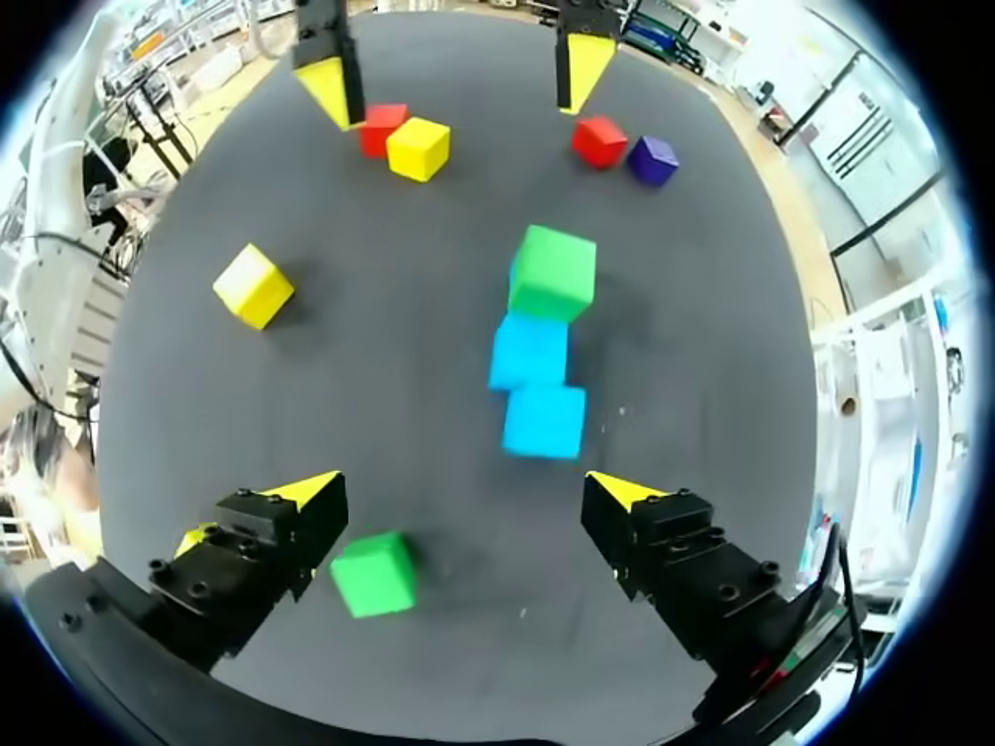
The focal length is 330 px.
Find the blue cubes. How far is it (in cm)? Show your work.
Location: (546, 421)
Endpoints: (541, 456), (547, 386)
Size in pixels = sqrt((547 - 541)^2 + (456 - 386)^2) = 70 px
Real size: about 3.1 cm
Depth = focal length * real size / size in pixels = 330 * 3.1 / 70 = 14.6 cm
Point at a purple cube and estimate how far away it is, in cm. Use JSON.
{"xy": [653, 157], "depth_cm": 19.6}
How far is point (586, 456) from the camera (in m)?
0.168
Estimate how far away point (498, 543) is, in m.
0.152
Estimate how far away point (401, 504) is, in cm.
15.2
